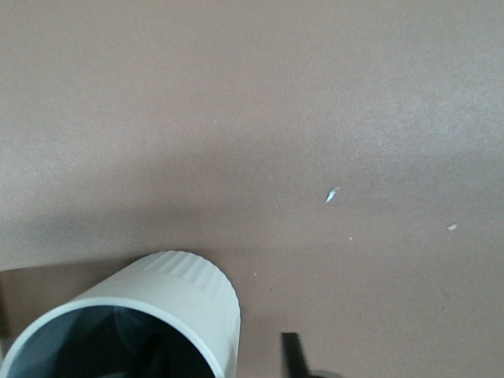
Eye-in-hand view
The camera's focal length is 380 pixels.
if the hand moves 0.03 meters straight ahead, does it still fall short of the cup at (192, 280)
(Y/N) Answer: N
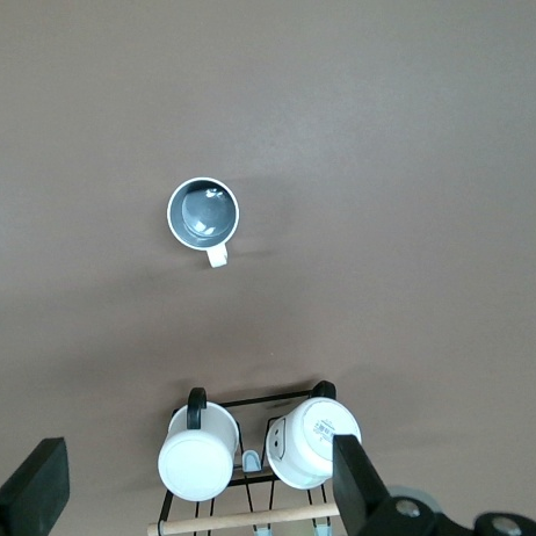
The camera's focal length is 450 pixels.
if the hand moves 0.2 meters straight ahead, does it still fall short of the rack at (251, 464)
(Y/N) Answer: Y
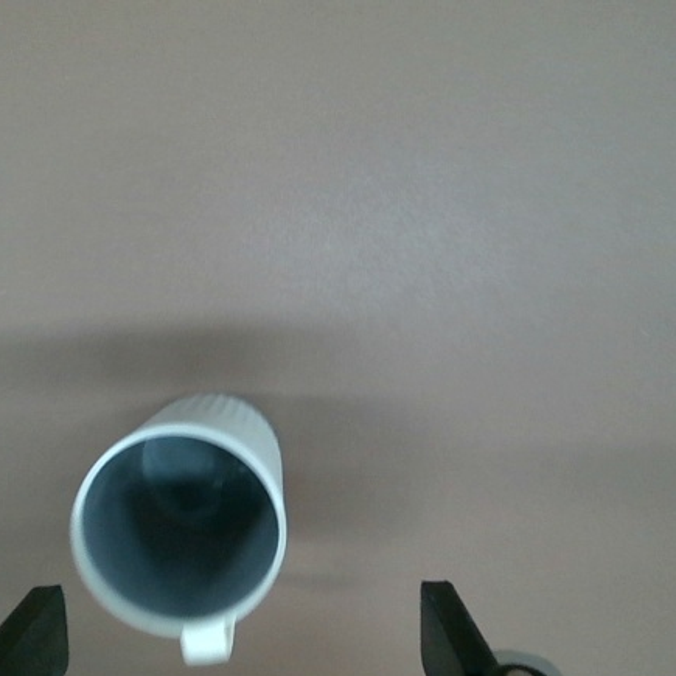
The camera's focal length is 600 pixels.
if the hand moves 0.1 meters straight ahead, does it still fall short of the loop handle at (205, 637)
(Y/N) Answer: N
